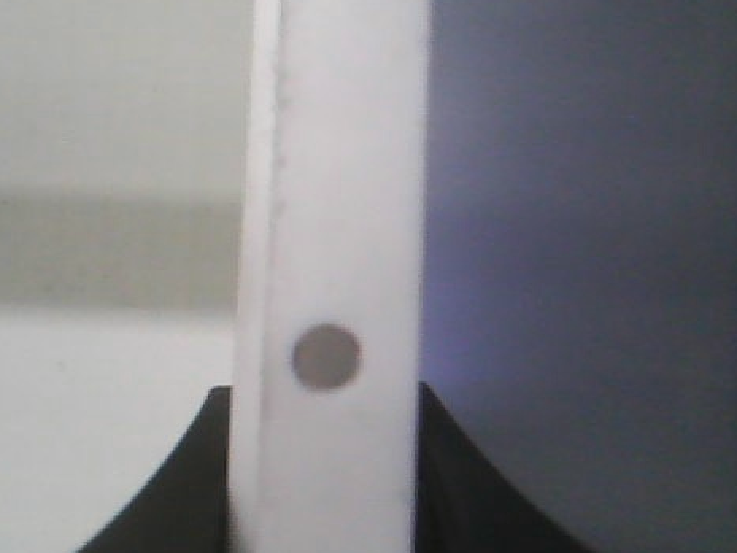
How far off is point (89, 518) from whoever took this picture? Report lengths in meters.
Depth: 0.283 meters.
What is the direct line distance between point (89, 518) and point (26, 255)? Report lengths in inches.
They're about 3.9 inches apart.
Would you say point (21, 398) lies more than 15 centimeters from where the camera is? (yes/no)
Yes
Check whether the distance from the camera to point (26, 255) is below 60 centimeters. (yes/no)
Yes
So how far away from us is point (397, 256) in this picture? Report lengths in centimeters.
Point (397, 256) sits about 7.8 centimeters away.
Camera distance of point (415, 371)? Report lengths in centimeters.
It's 7.7 centimeters away.
